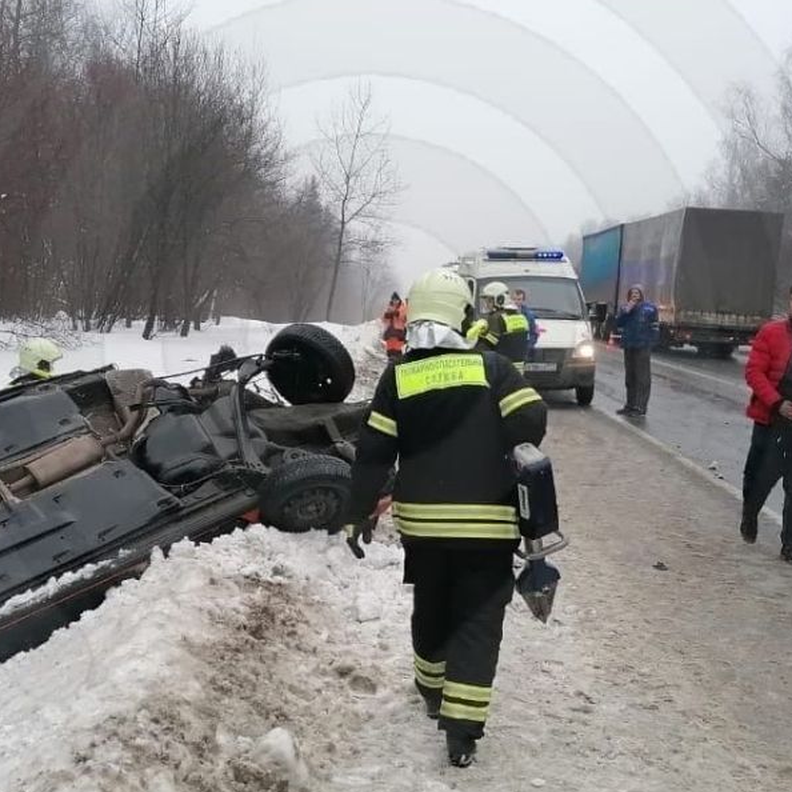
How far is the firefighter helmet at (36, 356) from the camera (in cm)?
687.1
